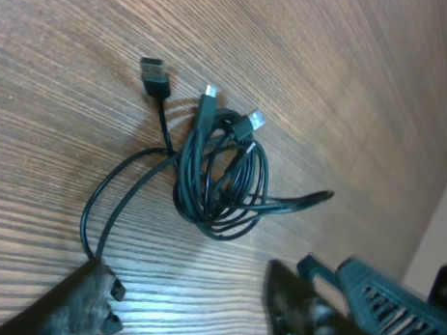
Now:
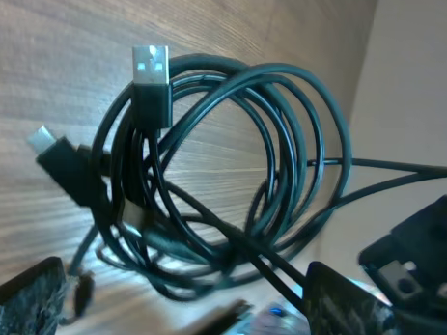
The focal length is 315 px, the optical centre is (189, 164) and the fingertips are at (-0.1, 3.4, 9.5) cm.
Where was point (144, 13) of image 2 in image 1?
[272, 105]
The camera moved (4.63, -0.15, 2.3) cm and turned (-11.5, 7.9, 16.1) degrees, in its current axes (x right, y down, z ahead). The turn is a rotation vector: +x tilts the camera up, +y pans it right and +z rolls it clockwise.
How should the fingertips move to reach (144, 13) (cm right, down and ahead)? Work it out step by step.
Match in image 1: (272, 105)
Lens distortion: small
With the camera's turn undone = (272, 105) rotated by (11.5, -7.9, -16.1) degrees = (202, 23)
Shift in x = 202 - 144 = 58 px
Pixels from centre = 202 - 189 = 13 px
Depth = (focal length * move right - pixels from centre * move ahead) / shift = (315 * 4.63 - 13 * 2.3) / 58 = (1458.45 - 29.9) / 58 = 1428.55 / 58 = 24.6 cm
Right of the camera ~ -3.5 cm
Down from the camera ~ -12.0 cm
Offset = (right, down, depth) - fingertips = (-3.5, -12.0, 24.6) - (-0.1, 3.4, 9.5) = (-3.4, -15.4, 15.1) cm
Between the fingers? no
